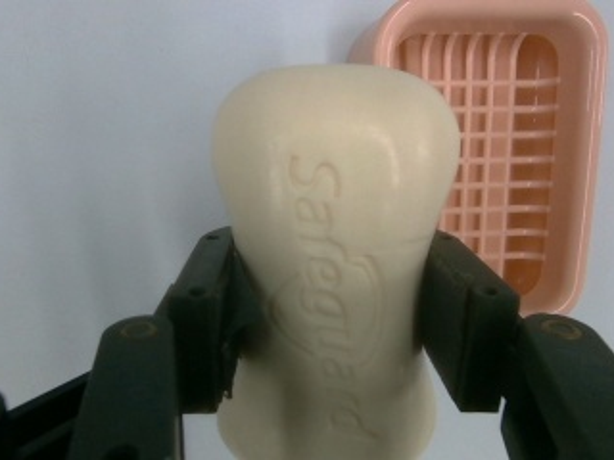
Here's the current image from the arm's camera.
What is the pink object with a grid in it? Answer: A soap dish
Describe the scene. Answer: A black two-finger gripper holds a cream-colored bar of soap with curved sides and lettering pressed into it. Beside it, a pink soap dish with a grid bottom sits on a plain pale surface.
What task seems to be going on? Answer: The gripper seems to be moving a bar of soap to or from a soap dish.
is the surface at (609, 324) behind the pink soap dish at (505, 144) depth-wise Answer: yes
